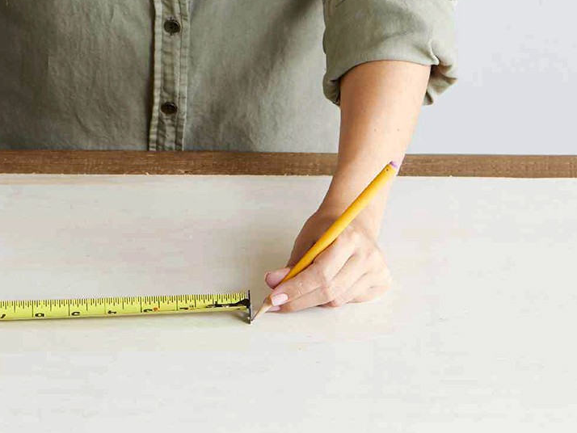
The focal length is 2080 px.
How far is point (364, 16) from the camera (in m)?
1.56
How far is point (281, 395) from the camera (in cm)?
132.9
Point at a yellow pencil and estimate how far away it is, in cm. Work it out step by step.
Location: (336, 226)
Edges: (249, 322), (398, 161)
Size in pixels = sqrt((398 - 249)**2 + (322 - 161)**2) = 219 px
Real size ~ 15.2 cm
Depth = focal length * real size / size in pixels = 2080 * 15.2 / 219 = 144.4 cm
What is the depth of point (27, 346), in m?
1.37
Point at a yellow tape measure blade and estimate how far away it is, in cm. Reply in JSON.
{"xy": [75, 307], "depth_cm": 139.6}
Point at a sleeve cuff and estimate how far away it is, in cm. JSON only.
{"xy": [394, 11], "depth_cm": 155.2}
